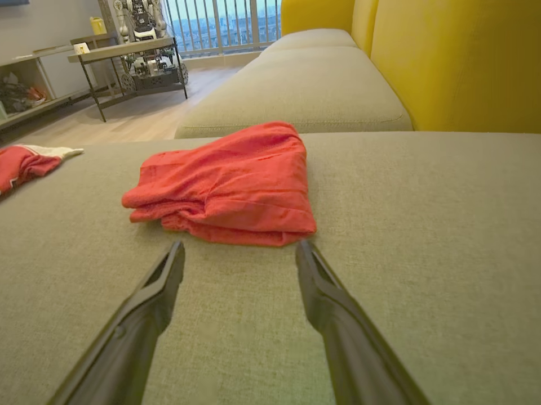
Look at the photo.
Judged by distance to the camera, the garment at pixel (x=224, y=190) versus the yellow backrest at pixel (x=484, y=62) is closer.
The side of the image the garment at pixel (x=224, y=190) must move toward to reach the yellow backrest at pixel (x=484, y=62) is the right.
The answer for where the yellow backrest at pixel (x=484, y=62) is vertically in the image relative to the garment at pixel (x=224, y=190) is up.
